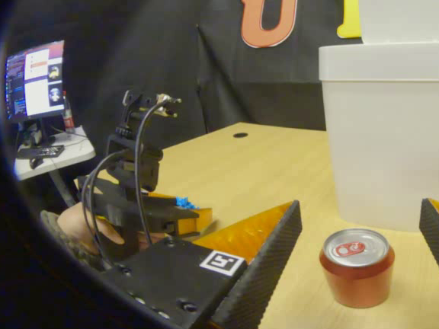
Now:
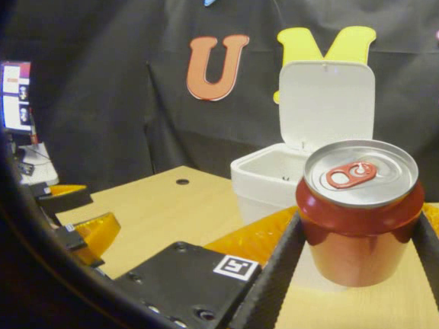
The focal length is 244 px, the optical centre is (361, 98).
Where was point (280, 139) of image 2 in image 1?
hidden
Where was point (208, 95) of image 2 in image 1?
[266, 42]
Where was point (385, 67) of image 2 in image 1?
out of view
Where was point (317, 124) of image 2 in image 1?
[403, 22]
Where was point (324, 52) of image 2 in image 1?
out of view
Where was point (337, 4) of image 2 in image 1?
out of view
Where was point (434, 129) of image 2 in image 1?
out of view
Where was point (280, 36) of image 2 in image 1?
out of view
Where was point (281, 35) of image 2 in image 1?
out of view
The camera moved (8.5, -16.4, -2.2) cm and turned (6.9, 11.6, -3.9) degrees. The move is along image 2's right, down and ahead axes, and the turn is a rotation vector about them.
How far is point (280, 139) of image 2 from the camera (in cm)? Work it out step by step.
In image 1: hidden, so can't triangulate
Depth by eye ≈ 81.6 cm
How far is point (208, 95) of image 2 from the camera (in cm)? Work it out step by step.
In image 1: (266, 42)
Lens distortion: too large to triangulate
Depth by eye ≈ 85.2 cm
